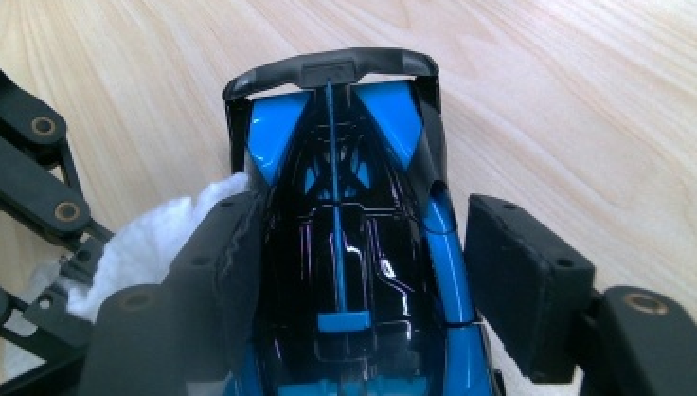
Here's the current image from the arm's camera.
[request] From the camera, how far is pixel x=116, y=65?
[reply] approximately 0.192 m
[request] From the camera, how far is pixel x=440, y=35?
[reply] approximately 0.187 m
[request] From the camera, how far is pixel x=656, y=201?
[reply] approximately 0.139 m
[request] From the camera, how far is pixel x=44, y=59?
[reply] approximately 0.198 m
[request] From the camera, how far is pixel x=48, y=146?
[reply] approximately 0.096 m
